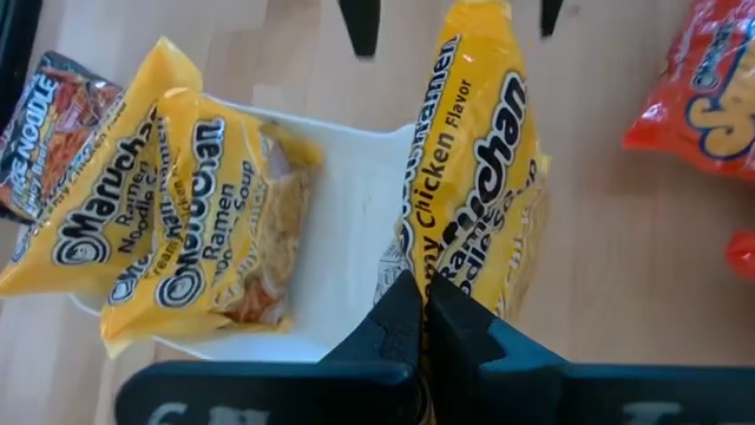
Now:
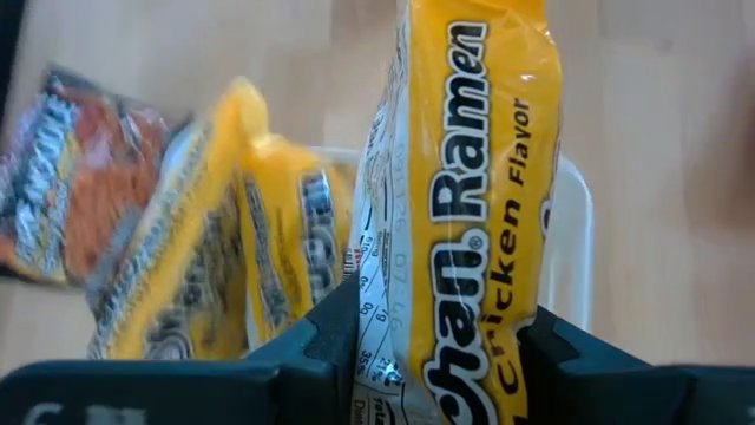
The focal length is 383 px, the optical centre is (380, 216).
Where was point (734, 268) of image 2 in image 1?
[618, 231]
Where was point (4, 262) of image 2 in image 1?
[5, 205]
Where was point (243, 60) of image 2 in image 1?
[194, 43]
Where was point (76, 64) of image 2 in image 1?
[71, 51]
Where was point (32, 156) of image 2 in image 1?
[24, 124]
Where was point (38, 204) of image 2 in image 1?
[26, 161]
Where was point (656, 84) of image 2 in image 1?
[558, 48]
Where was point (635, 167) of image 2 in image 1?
hidden
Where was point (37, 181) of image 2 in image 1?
[26, 143]
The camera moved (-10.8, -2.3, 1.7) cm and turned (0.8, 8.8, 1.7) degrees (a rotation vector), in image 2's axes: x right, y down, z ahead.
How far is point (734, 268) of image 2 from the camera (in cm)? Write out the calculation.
Same point in image 1: (618, 231)
Lens distortion: small
Without the rotation = (618, 231) rotated by (-0.8, -8.8, -1.7) degrees = (544, 229)
Disparity in x = 544 − 734 = -190 px
Pixels from centre = 544 − 380 = 164 px
Depth = (focal length × move right − pixels from centre × move ahead) / disparity = (383 × (-10.8) − 164 × 1.7) / (-190) = (-4136.4 − 278.8) / (-190) = -4415.2 / (-190) = 23.2 cm
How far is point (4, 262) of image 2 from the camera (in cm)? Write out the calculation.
Same point in image 1: (5, 205)
Lens distortion: small
Without the rotation = (5, 205) rotated by (-0.8, -8.8, -1.7) degrees = (-132, 223)
Disparity in x = -132 − 4 = -136 px
Pixels from centre = -132 − 380 = -512 px
Depth = (focal length × move right − pixels from centre × move ahead) / disparity = (383 × (-10.8) − (-512) × 1.7) / (-136) = (-4136.4 − (-870.4)) / (-136) = -3266 / (-136) = 24.0 cm
